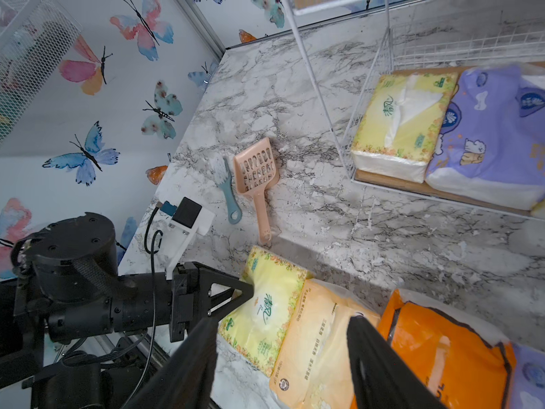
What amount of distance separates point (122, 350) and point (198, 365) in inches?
17.34

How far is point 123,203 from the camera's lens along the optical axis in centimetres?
61.6

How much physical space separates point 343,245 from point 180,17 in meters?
0.72

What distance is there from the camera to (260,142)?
44.8cm

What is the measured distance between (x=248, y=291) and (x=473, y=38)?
0.48 m

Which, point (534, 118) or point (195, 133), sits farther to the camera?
point (195, 133)

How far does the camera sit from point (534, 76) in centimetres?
23.4

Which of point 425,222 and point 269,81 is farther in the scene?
point 269,81

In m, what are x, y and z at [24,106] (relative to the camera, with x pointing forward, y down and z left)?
(0.332, -0.130, 0.354)

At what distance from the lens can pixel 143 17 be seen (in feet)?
1.87

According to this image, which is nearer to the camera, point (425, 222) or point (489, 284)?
point (489, 284)

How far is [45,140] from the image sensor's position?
18.95 inches

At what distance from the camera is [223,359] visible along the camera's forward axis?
13.81 inches

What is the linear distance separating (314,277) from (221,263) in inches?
7.47

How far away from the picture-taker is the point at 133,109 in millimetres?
595

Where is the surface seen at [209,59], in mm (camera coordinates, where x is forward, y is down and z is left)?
(725, -430, 199)

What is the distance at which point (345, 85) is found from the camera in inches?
16.77
